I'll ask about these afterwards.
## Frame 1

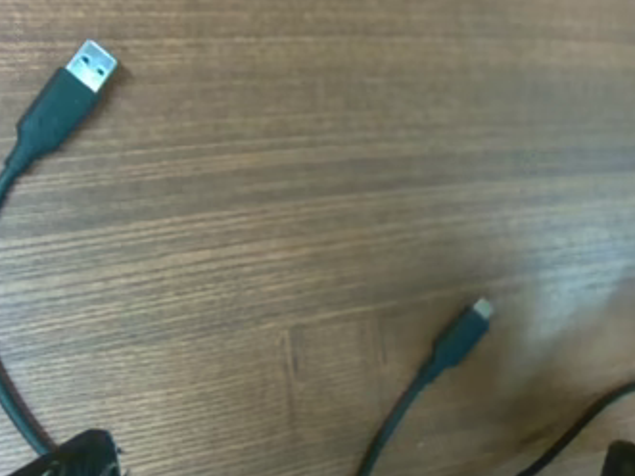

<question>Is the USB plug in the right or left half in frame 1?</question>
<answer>Left</answer>
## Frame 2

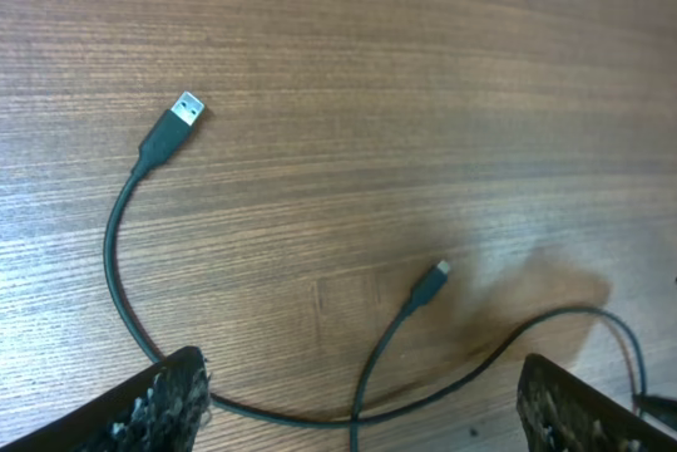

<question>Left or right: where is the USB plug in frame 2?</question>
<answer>Left</answer>
